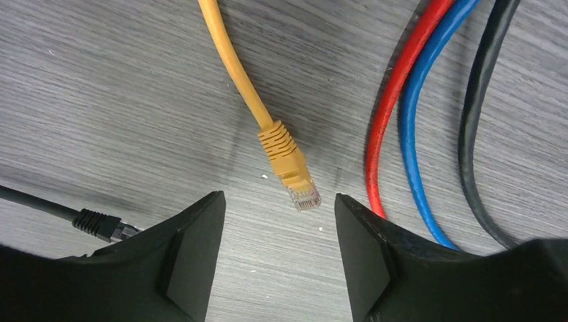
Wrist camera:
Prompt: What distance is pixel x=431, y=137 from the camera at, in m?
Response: 0.133

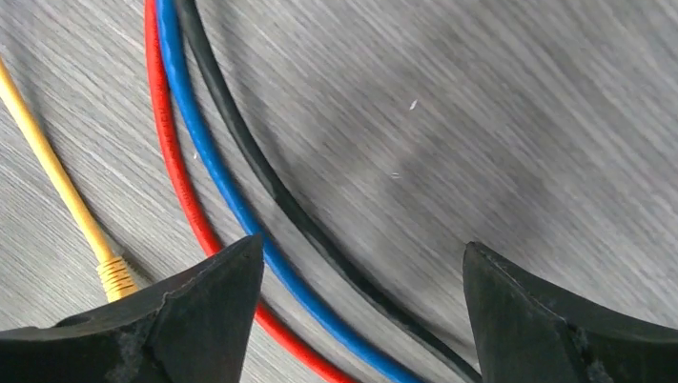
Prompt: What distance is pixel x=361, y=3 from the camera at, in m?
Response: 0.130

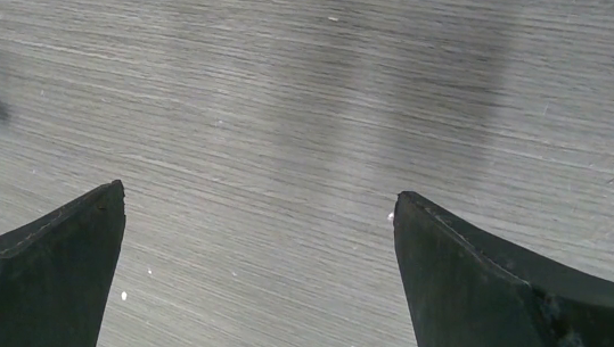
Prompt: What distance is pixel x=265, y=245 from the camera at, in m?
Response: 0.253

